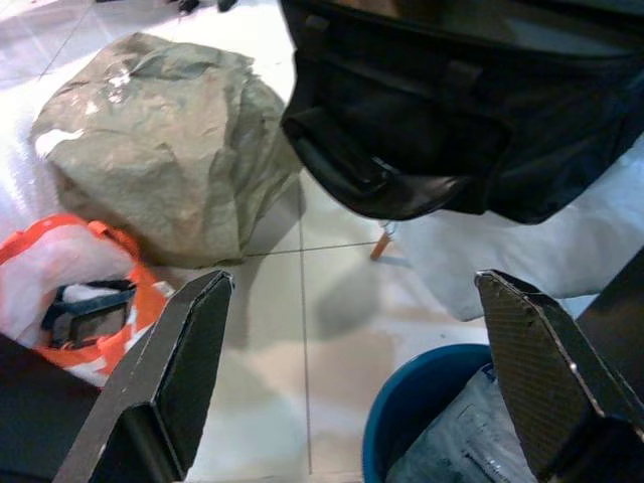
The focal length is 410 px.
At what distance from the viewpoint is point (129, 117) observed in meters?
0.876

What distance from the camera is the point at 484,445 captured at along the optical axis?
59.4cm

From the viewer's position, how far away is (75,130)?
0.833 m

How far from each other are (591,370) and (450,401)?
62.6cm

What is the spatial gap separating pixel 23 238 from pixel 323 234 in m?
0.622

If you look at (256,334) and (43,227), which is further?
(256,334)

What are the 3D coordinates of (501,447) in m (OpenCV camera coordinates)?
(0.248, 0.289, 0.575)

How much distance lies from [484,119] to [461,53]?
7.1cm

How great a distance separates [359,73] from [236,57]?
0.661 meters

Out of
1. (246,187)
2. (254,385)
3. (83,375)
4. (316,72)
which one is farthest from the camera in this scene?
(246,187)

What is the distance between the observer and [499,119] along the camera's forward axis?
42.3 centimetres

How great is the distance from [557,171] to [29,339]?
0.932 meters

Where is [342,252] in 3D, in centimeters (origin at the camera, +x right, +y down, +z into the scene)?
(4.3, 2.7, 101.5)

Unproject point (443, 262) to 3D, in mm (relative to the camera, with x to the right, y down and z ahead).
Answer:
(192, 34, 668)

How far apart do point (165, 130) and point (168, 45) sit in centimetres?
29.7

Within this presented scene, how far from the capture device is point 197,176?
745 millimetres

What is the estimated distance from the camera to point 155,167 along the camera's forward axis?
0.745m

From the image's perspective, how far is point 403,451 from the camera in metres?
0.694

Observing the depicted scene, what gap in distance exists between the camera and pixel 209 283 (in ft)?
0.322

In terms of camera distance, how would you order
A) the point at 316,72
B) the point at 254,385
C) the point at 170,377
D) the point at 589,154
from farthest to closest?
1. the point at 254,385
2. the point at 316,72
3. the point at 589,154
4. the point at 170,377

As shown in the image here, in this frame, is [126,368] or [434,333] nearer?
[126,368]

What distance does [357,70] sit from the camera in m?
0.518
